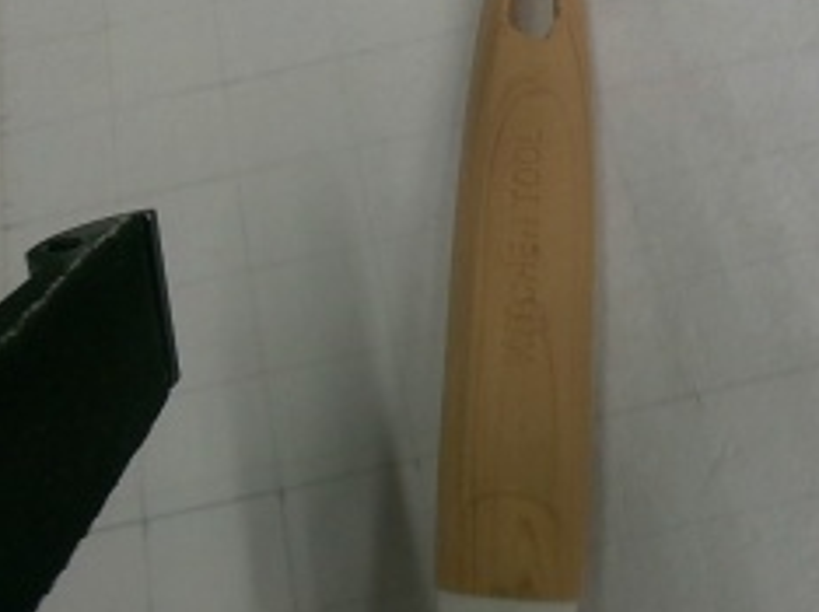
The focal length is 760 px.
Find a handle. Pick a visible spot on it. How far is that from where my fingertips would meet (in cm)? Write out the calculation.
Where the fingertips would meet: pixel (511, 249), depth ≈ 11.2 cm
Handle: pixel (516, 274), depth ≈ 11.6 cm
Forward = object depth − fingertip depth = 11.6 − 11.2 = 0.4 cm
Right of the fingertips ≈ 0.1 cm
Down from the fingertips ≈ 0.4 cm
Distance = √(forward² + right² + down²) = √(0.4² + 0.1² + 0.4²) = 0.6 cm
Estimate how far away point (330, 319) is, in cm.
13.5
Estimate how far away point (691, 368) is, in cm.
12.9
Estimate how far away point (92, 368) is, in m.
0.079
